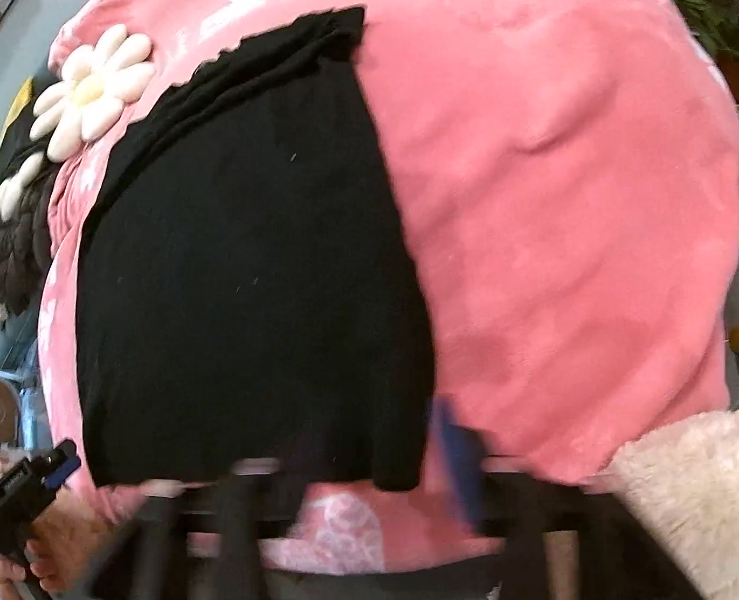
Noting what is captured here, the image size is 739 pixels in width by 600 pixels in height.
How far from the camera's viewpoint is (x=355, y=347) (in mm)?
152

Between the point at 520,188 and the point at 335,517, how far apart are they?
21.5 cm

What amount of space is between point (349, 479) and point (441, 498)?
0.160ft

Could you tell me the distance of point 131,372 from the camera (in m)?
0.195

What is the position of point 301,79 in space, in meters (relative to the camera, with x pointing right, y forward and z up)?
(-0.064, 0.256, 0.205)

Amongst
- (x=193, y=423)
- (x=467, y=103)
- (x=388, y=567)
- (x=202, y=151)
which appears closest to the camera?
(x=388, y=567)

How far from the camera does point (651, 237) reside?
0.488ft

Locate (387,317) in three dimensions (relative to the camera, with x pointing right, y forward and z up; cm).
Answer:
(0.8, 15.3, -0.8)

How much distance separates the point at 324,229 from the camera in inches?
6.68

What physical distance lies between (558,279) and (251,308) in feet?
0.539

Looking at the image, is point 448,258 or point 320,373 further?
point 448,258

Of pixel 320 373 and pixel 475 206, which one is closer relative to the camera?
pixel 320 373

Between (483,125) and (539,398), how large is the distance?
0.177 metres

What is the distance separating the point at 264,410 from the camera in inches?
6.03

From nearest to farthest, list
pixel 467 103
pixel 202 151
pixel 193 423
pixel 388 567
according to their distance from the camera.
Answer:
pixel 388 567
pixel 193 423
pixel 467 103
pixel 202 151

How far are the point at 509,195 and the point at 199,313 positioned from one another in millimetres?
195

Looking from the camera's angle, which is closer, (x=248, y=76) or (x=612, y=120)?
(x=612, y=120)

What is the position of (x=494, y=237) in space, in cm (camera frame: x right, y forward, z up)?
(6.8, 17.3, 3.5)

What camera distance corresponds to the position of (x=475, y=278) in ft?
0.554

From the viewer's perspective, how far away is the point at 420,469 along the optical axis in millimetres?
148

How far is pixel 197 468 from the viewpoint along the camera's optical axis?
0.532 feet

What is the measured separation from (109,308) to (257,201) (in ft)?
0.582

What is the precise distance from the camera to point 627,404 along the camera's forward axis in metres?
0.131
